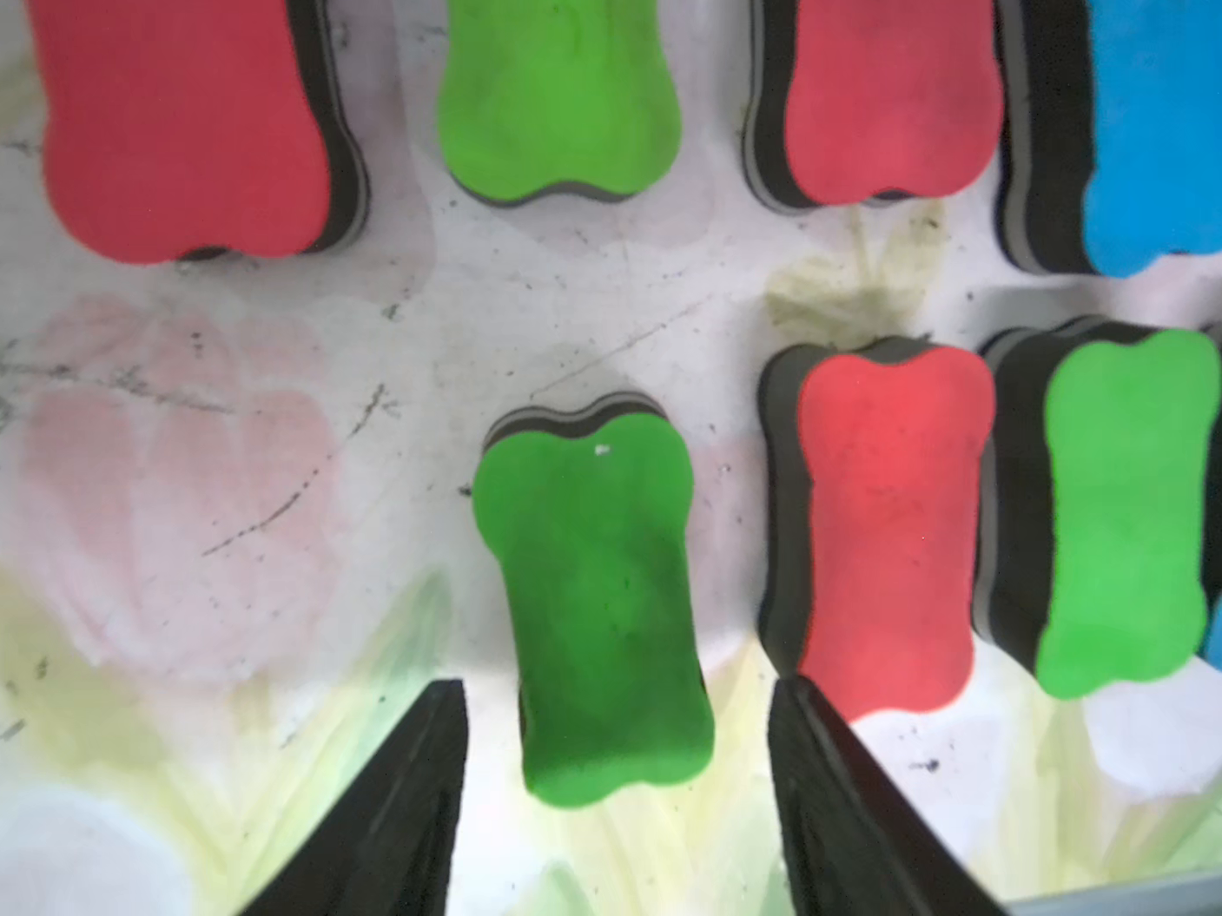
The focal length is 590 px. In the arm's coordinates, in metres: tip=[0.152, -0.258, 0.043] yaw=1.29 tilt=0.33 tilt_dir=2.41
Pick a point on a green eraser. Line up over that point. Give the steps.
Green eraser: pixel (600, 596)
Where the gripper would land: (607, 654)
Gap right in the image ≈ -0.001 m
Gap up in the image ≈ 0.011 m
Image right, in the arm's axes = (cos(yaw), sin(yaw)) = (cos(1.29), sin(1.29)) = (0.277, 0.961)
Image up, in the arm's axes = (-sin(yaw), cos(yaw)) = (-0.961, 0.277)
Move = gap right × image right + gap up × image up = -0.001 × (0.277, 0.961) + 0.011 × (-0.961, 0.277) = (-0.011, 0.002) m
Goal = tip + move = (0.152, -0.258) + (-0.011, 0.002) = (0.141, -0.256) m
Length of the move = √((-0.011)² + 0.002²) = 0.011 m
Lined up already (within 0.02 m)? 0.011 < 0.02, so yes
